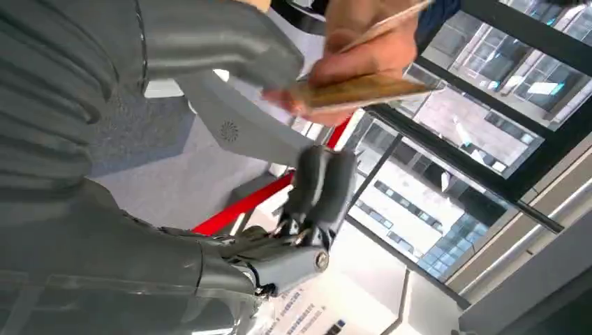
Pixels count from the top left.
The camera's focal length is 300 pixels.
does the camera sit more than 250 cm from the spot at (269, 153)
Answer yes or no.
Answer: No.
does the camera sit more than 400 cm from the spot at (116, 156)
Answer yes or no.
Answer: No.
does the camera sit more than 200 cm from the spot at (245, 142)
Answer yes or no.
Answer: No.
